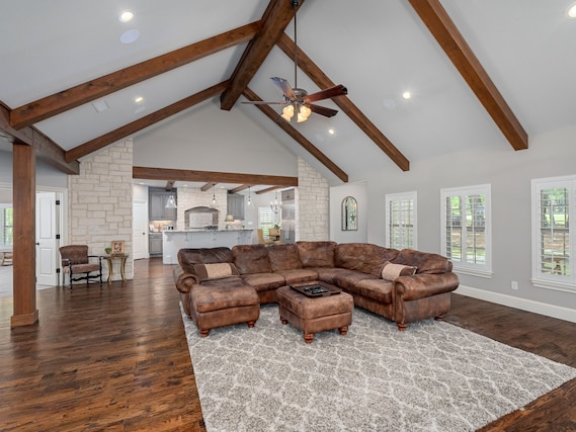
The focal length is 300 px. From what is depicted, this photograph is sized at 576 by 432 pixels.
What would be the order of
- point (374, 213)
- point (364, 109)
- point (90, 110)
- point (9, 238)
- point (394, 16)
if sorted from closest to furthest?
point (394, 16), point (90, 110), point (364, 109), point (374, 213), point (9, 238)

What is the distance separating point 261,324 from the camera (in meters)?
3.96

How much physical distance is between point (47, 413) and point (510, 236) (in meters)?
5.96

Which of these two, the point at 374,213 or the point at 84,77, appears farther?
the point at 374,213

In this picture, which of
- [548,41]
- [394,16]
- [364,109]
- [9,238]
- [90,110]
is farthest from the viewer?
[9,238]

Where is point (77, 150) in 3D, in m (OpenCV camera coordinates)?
(-3.96, -1.24, 5.79)

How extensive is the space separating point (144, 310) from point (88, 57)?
3453 mm

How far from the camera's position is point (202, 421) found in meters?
2.11

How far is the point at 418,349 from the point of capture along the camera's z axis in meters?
3.11

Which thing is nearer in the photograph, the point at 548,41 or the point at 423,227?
the point at 548,41

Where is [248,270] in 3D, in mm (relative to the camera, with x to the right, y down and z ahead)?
(-678, 950, 5224)

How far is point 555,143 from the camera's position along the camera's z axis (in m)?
4.08

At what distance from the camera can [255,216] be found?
14.4 m

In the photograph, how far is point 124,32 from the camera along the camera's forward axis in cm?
323

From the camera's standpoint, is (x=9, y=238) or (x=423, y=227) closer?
(x=423, y=227)

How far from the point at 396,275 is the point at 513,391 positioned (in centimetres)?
195

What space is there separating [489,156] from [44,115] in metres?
6.44

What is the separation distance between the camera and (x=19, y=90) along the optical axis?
329cm

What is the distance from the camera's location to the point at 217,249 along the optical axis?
524 cm

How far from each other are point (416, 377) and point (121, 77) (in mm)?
4734

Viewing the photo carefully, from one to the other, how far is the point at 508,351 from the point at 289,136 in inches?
265

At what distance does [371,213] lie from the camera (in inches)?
302

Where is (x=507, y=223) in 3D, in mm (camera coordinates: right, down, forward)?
(3569, 114, 4699)
